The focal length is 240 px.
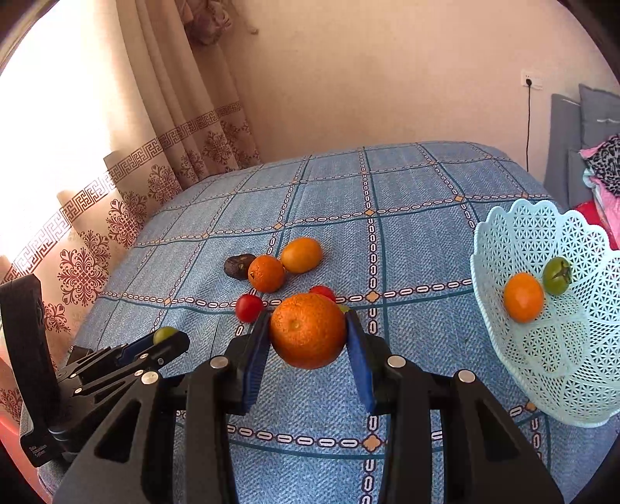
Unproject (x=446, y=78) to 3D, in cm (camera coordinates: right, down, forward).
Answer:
(62.8, -80.4, 71.2)

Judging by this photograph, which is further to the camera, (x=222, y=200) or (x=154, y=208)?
(x=154, y=208)

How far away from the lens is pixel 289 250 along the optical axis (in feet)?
0.799

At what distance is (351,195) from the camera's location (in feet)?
1.098

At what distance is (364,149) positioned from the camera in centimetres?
47.6

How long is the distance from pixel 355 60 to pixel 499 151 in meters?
0.784

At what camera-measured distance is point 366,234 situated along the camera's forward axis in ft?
0.889

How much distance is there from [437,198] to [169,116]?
0.734 metres

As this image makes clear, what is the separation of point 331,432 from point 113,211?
0.579 metres

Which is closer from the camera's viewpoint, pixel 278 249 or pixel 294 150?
pixel 278 249

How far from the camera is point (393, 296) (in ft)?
0.667

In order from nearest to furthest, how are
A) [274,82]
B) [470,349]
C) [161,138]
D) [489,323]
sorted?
1. [489,323]
2. [470,349]
3. [161,138]
4. [274,82]

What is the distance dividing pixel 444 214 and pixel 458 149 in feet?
0.808

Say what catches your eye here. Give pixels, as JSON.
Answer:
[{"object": "pale blue lattice basket", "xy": [515, 233]}, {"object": "orange fruit", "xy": [523, 297]}, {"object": "green tomato", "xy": [557, 274]}]

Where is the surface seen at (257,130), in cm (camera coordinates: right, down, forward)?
(-25.7, -63.8, 107.1)

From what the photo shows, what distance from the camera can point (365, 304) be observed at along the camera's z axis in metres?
0.206

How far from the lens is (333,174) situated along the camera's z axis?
1.347 ft

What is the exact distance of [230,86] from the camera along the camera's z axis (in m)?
0.858
